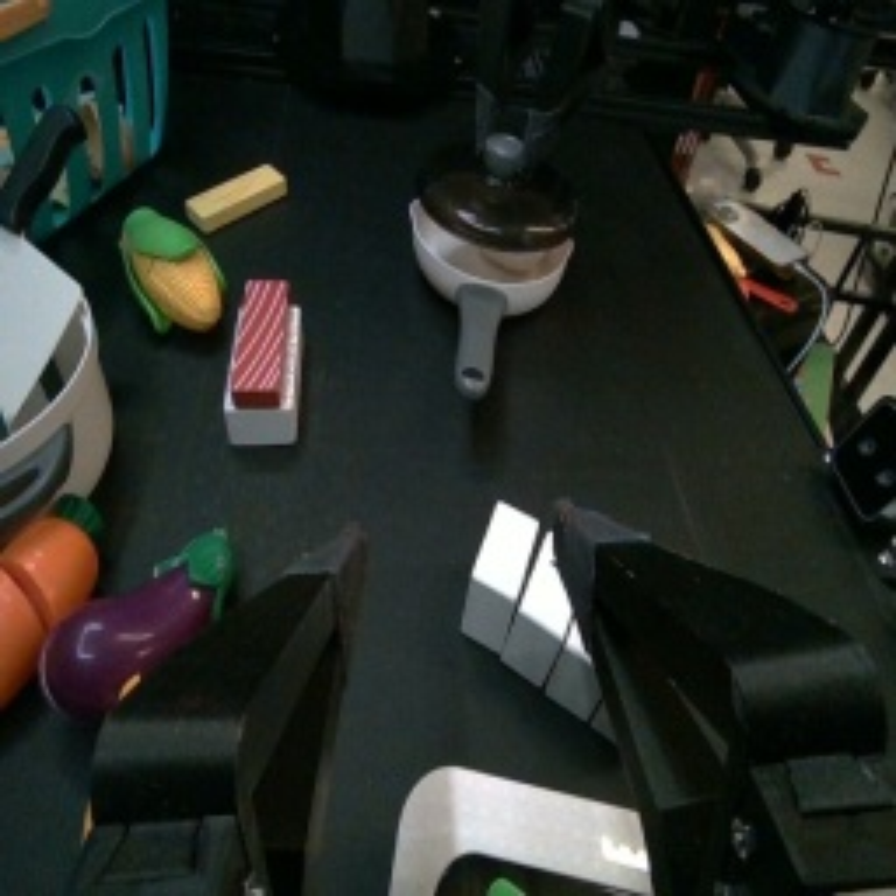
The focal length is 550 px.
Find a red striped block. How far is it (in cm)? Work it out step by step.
Pixel: (260, 351)
Edges: (256, 408), (263, 282)
Span in the image = sqrt((263 - 256)**2 + (408 - 282)**2) = 126 px
Real span ~ 7.4 cm
Distance = focal length * real span / span in the image = 550 * 7.4 / 126 = 32.3 cm
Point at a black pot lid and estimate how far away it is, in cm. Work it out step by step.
Pixel: (488, 201)
Edges: (435, 165), (568, 236)
Span in the image = sqrt((568 - 435)**2 + (236 - 165)**2) = 151 px
Real span ~ 9.9 cm
Distance = focal length * real span / span in the image = 550 * 9.9 / 151 = 36.1 cm
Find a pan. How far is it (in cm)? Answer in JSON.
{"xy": [491, 288], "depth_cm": 34.4}
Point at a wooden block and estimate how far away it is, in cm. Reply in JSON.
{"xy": [239, 197], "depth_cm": 42.1}
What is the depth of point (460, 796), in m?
0.208
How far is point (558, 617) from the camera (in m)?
0.222
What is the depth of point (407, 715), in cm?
23.6
